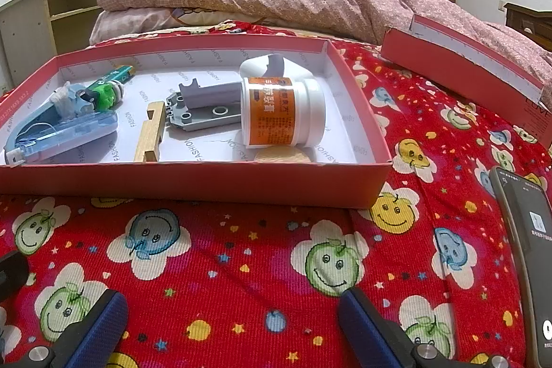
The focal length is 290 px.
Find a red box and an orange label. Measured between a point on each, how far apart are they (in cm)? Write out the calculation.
Red box: at (329, 183), depth ≈ 12.8 cm
Orange label: at (271, 95), depth ≈ 14.0 cm
Gap in the image plane ≈ 5.2 cm
Depth gap = 14.0 − 12.8 = 1.2 cm
Distance = √(gap in the image plane² + depth gap²) = √(5.2² + 1.2²) = 5.3 cm
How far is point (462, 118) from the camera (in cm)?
20.0
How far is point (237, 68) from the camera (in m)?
0.25
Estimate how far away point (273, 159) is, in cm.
14.9
